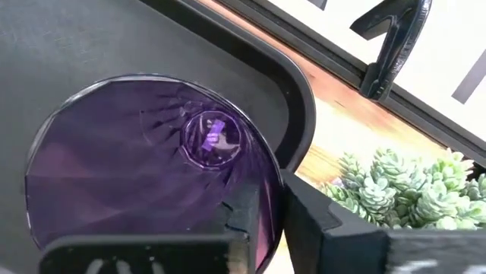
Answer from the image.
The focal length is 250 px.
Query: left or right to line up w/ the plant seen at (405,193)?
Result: Hmm, right.
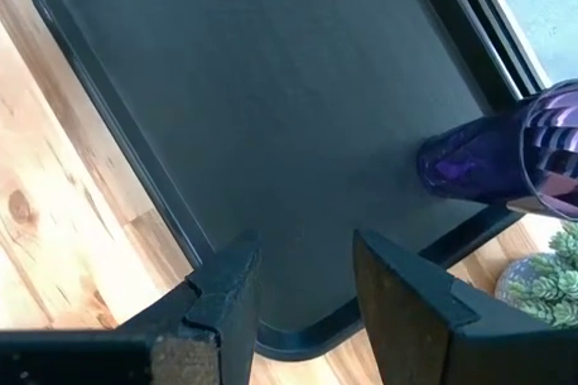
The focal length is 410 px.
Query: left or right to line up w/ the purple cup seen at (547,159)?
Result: Hmm, right.
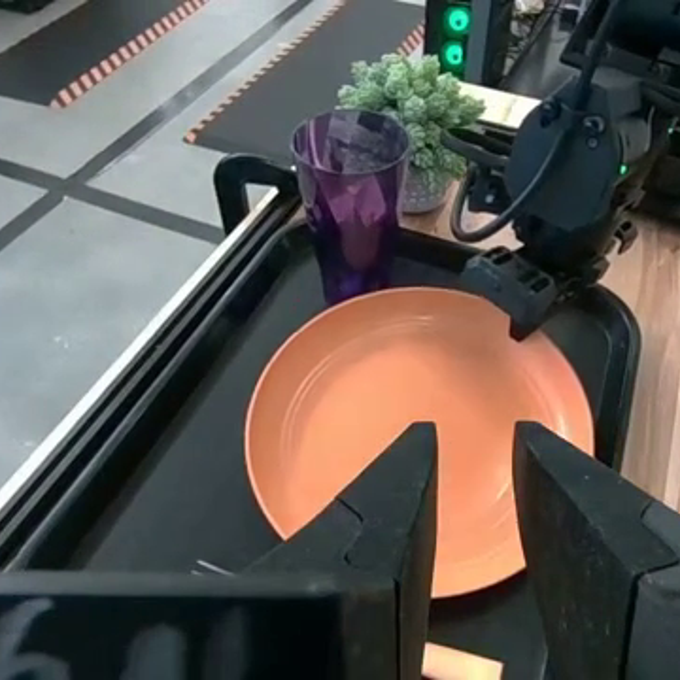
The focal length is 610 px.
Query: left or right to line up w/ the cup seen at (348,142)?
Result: Hmm, left.
